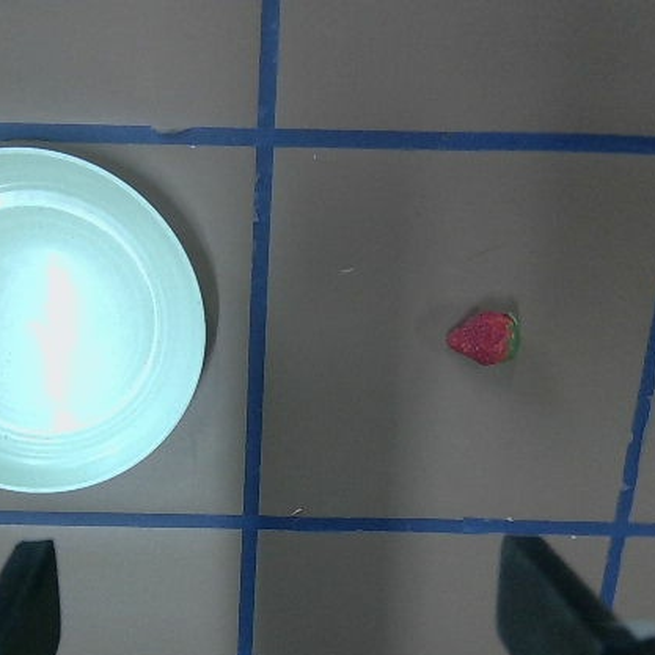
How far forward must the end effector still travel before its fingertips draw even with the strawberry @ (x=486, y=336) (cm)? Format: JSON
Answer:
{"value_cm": 26.3}
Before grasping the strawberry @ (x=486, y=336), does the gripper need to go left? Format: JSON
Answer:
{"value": false}
